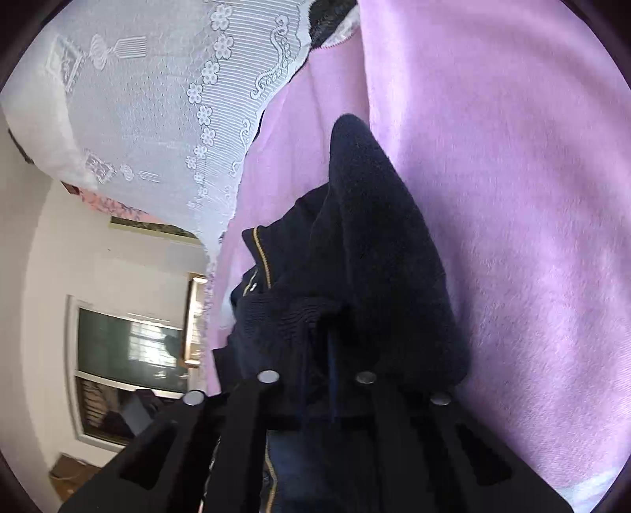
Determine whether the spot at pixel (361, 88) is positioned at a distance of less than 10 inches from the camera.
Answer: yes
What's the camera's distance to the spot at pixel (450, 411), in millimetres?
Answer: 62 millimetres
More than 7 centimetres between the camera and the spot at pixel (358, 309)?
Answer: yes
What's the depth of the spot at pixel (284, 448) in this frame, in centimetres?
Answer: 13.2 centimetres
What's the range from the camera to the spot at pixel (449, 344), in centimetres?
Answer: 7.2 centimetres
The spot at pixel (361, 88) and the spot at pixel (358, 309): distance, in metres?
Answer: 0.168 metres
